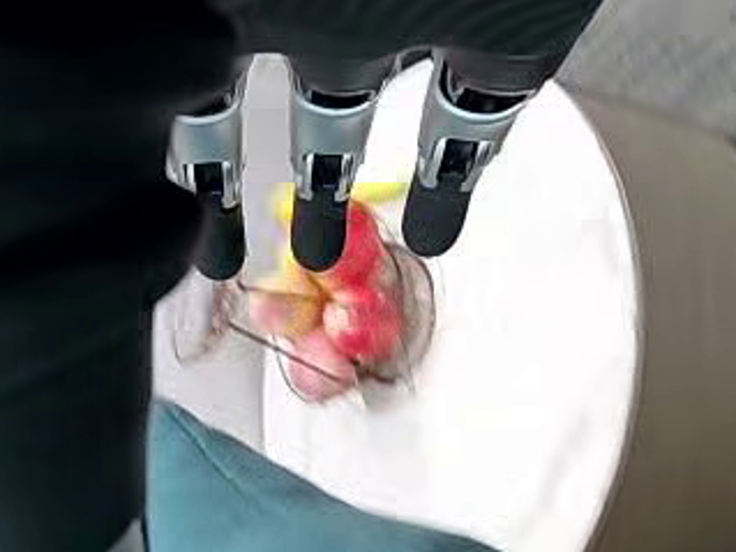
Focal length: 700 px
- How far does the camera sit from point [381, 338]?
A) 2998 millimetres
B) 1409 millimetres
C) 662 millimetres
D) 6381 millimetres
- C
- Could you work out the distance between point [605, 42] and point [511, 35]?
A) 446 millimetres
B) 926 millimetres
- B
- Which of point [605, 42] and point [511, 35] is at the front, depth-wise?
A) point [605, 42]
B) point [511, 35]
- B
